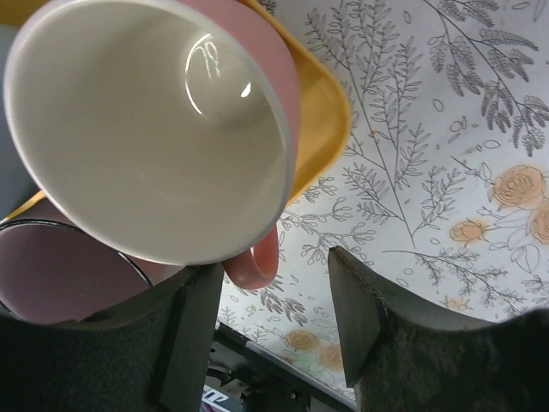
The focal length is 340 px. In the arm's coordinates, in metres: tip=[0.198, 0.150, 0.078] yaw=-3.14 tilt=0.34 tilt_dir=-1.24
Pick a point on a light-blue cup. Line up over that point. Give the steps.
Light-blue cup: at (18, 186)
Where the gripper would land: (276, 251)
Offset right in the picture: about -0.103 m
Offset up in the picture: about 0.032 m
Picture right, in the arm's axes = (cos(yaw), sin(yaw)) = (cos(-3.14), sin(-3.14)) = (-1.000, -0.002)
Picture up, in the arm's axes = (-sin(yaw), cos(yaw)) = (0.002, -1.000)
Move = offset right * picture right + offset up * picture up = -0.103 * (-1.000, -0.002) + 0.032 * (0.002, -1.000) = (0.103, -0.032) m
Target = tip + move = (0.198, 0.150) + (0.103, -0.032) = (0.301, 0.118) m
Distance to move = sqrt(0.103^2 + (-0.032)^2) = 0.108 m
Lined up to begin with (within 0.02 m)? 0.108 >= 0.02, so no
